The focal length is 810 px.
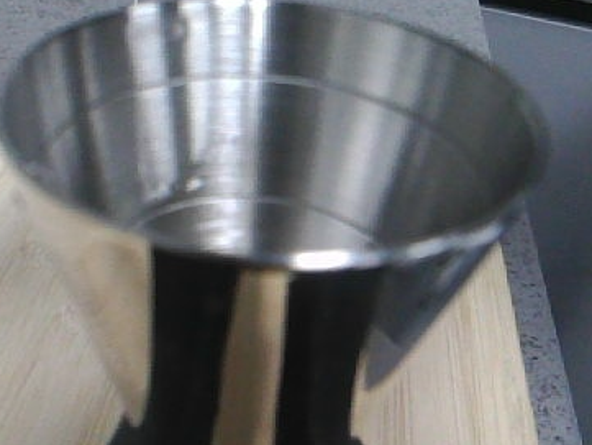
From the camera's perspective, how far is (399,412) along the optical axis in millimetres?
225

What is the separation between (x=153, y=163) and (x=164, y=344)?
0.046m

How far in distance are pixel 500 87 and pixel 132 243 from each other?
0.052 meters

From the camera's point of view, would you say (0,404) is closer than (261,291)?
No

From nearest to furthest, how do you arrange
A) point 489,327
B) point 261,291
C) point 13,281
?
point 261,291, point 13,281, point 489,327

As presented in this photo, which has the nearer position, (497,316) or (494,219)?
(494,219)

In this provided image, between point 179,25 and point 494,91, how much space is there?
0.135 feet

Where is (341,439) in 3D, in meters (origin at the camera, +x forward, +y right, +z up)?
(0.086, 0.005, -0.023)

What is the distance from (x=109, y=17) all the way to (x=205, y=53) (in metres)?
0.015

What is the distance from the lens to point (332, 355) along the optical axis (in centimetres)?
7.0

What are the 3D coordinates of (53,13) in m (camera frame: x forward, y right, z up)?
(0.422, -0.128, 0.110)

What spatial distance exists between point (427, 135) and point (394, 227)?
0.014 meters

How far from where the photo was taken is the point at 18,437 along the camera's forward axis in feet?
0.629

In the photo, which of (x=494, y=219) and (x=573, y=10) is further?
(x=573, y=10)

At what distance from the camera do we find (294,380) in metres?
0.071

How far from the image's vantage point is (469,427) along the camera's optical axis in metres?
0.226

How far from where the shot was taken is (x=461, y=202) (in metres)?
0.101

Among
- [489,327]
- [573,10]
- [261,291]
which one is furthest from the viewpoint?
[573,10]

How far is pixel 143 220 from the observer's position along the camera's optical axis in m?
0.101

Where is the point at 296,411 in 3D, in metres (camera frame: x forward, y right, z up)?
(0.075, 0.000, -0.018)

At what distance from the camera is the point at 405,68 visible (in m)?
0.107

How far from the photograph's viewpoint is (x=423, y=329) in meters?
0.078
